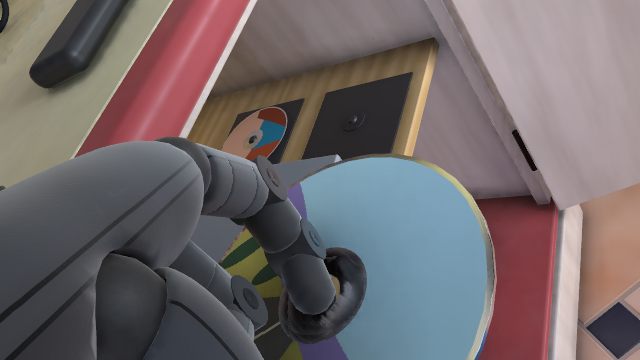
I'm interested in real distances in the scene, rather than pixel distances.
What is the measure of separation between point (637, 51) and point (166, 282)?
0.70m

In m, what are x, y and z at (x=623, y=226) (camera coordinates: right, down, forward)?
(0.507, 0.078, 0.925)

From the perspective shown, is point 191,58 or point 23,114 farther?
point 23,114

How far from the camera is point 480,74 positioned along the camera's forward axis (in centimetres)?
69.9

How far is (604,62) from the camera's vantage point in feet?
2.16

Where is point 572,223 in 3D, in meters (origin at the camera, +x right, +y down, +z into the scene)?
(0.414, 0.071, 0.908)

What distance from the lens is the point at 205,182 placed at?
138 mm

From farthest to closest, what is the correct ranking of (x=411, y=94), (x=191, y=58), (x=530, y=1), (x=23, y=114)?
(x=411, y=94) > (x=530, y=1) > (x=23, y=114) > (x=191, y=58)

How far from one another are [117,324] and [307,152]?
2.034 feet

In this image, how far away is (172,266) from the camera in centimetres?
14.9

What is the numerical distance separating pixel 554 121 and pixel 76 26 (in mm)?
608

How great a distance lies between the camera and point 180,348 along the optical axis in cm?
8.2

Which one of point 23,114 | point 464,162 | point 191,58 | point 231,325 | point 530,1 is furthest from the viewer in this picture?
point 464,162

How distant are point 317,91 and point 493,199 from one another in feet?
1.26

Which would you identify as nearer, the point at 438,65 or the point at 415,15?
the point at 415,15

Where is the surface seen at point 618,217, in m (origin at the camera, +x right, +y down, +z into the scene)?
(0.506, 0.064, 0.939)

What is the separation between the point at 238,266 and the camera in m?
0.22

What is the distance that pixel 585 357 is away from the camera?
841 mm

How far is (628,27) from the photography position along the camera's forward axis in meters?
0.62

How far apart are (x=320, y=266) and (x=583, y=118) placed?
65.1cm

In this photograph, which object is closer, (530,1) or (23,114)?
(23,114)

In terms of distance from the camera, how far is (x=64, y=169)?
0.323ft

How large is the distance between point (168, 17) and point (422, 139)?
2.082ft
